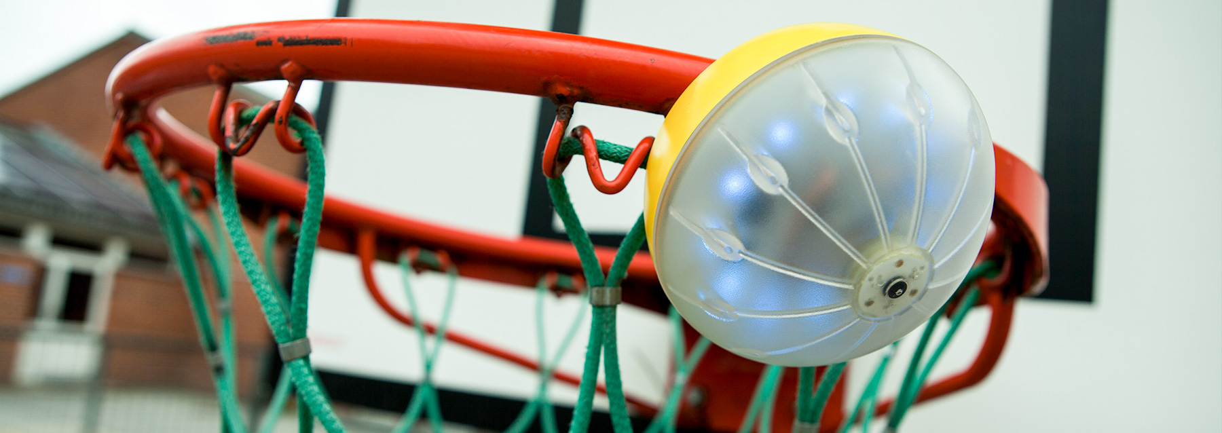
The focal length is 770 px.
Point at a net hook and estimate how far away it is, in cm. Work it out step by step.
Pixel: (291, 106)
Endpoints: (288, 151), (293, 62)
Apparent size = √((293 − 288)² + (151 − 62)²) = 89 px
Real size ≈ 3.3 cm
Distance from the camera = focal length × real size / apparent size = 770 × 3.3 / 89 = 28.6 cm
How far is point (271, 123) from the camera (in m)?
0.28
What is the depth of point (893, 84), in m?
0.22
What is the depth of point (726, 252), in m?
0.22
